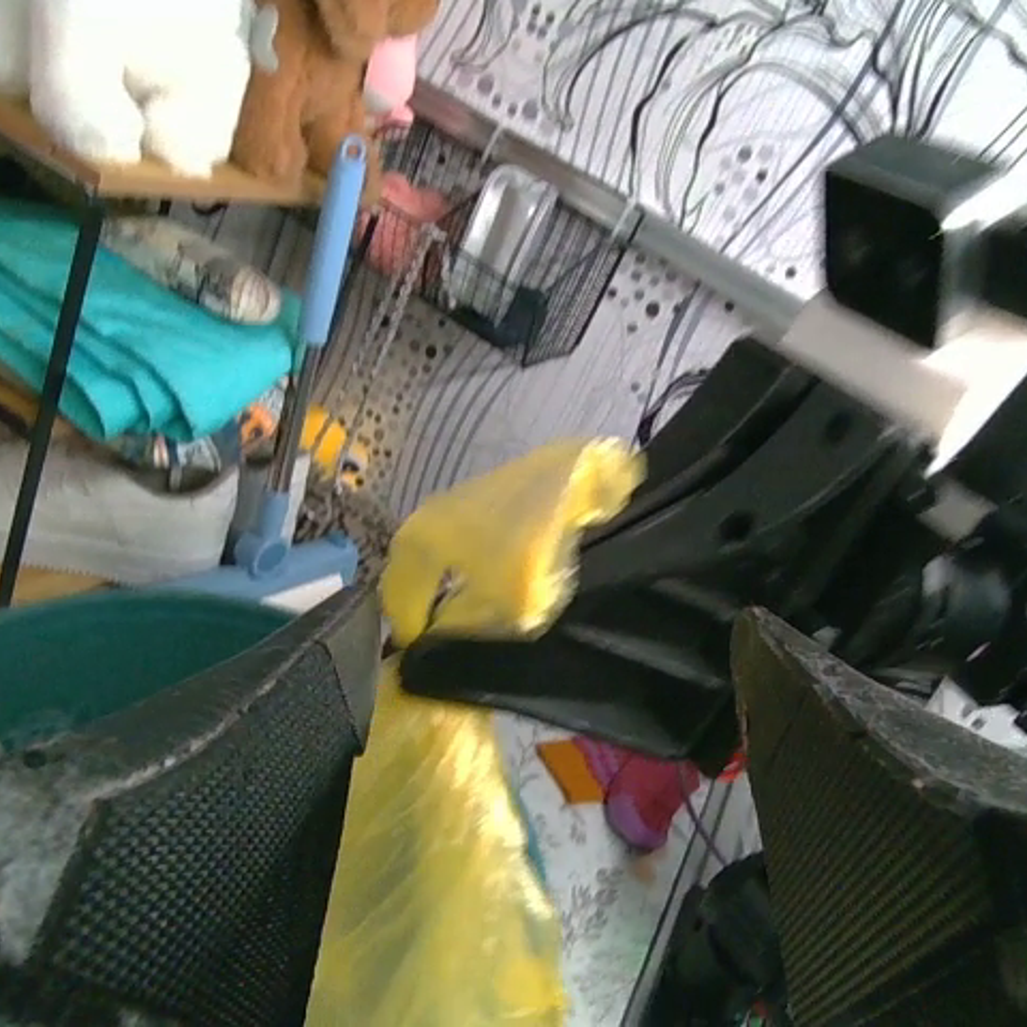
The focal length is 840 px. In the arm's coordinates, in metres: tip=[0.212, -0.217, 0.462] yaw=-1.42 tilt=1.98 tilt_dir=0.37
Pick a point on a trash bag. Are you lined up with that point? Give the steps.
Trash bag: at (441, 929)
Where the gripper would land if it went straight down: (417, 840)
Gap right in the picture ~ 0.012 m
Gap up in the picture ~ -0.011 m
Picture right, in the arm's axes = (cos(yaw), sin(yaw)) = (cos(-1.42), sin(-1.42)) = (0.150, -0.989)
Picture up, in the arm's axes = (-sin(yaw), cos(yaw)) = (0.989, 0.150)
Move = gap right * picture right + gap up * picture up = 0.012 * (0.150, -0.989) + (-0.011) * (0.989, 0.150) = (-0.009, -0.014) m
Target = tip + move = (0.212, -0.217) + (-0.009, -0.014) = (0.203, -0.231) m
Distance to move = sqrt((-0.009)**2 + (-0.014)**2) = 0.017 m
Lined up (within 0.02 m)? 0.017 < 0.02, so yes
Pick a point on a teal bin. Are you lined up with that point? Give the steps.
Teal bin: at (13, 679)
Where the gripper would land if it went straight down: (417, 840)
Gap right in the picture ~ -0.137 m
Gap up in the picture ~ 0.131 m
Picture right, in the arm's axes = (cos(yaw), sin(yaw)) = (cos(-1.42), sin(-1.42)) = (0.150, -0.989)
Picture up, in the arm's axes = (-sin(yaw), cos(yaw)) = (0.989, 0.150)
Move = gap right * picture right + gap up * picture up = -0.137 * (0.150, -0.989) + 0.131 * (0.989, 0.150) = (0.109, 0.155) m
Target = tip + move = (0.212, -0.217) + (0.109, 0.155) = (0.321, -0.062) m
Distance to move = sqrt(0.109**2 + 0.155**2) = 0.189 m
Lined up (within 0.02 m)? 0.189 >= 0.02, so no
